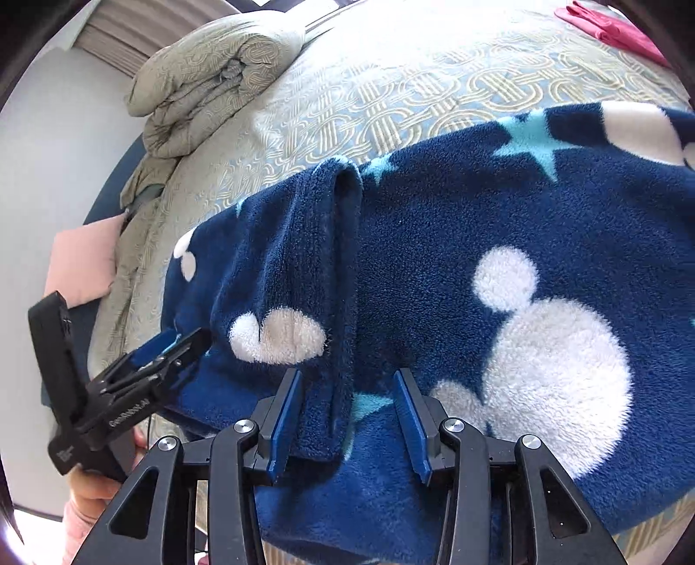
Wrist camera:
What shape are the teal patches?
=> The teal patches are star-shaped.
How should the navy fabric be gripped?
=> Pinch a folded edge gently
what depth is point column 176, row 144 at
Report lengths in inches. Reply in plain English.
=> Roughly 28.5 in.
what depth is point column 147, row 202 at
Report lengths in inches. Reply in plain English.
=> 30.7 in or so.
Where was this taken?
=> On a bed in a bedroom
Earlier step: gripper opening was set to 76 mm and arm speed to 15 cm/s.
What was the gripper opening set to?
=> The gripper opening was set to 76 mm.
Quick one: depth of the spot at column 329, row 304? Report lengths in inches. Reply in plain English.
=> Close to 5.0 in.
